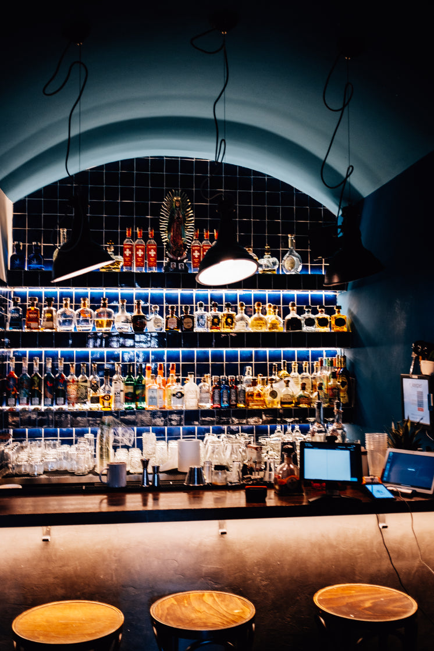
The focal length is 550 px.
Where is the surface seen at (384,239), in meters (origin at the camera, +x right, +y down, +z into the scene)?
(1.33, -0.69, 4.35)

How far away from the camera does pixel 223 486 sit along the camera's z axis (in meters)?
3.01

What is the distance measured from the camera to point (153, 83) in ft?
11.8

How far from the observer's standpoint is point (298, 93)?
3604 millimetres

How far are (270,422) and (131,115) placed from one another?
2771 mm

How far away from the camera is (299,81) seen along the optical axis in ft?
11.2

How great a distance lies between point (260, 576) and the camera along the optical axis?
8.92ft

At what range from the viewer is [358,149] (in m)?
4.17

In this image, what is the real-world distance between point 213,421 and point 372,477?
6.30ft

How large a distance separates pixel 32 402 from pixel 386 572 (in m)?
3.14

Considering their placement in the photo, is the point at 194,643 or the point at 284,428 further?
the point at 284,428

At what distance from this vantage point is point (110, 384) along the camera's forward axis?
16.0 feet

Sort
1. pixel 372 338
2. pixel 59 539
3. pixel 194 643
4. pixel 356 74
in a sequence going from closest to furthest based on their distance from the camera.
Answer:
pixel 194 643 < pixel 59 539 < pixel 356 74 < pixel 372 338

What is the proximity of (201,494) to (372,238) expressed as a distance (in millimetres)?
2754

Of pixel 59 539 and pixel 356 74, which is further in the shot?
pixel 356 74

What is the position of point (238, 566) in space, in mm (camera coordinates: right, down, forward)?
(106, 1197, 2713)

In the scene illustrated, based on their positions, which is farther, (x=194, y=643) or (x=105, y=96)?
(x=105, y=96)

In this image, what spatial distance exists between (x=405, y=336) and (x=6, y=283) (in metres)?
3.26

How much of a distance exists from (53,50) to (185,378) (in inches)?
119

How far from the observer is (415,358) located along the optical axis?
375 cm

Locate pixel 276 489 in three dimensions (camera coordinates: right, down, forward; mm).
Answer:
(313, 869, 2891)

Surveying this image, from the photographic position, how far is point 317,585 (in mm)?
2758

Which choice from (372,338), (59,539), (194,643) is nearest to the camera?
(194,643)
